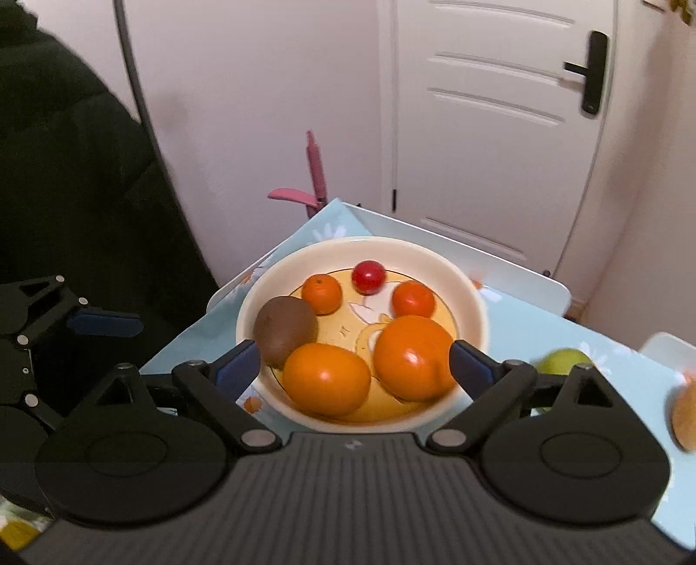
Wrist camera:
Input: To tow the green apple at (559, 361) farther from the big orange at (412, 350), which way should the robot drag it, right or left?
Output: right
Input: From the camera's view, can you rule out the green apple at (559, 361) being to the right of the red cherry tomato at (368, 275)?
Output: no
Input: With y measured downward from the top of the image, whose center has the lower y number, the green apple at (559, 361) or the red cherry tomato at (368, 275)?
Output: the red cherry tomato
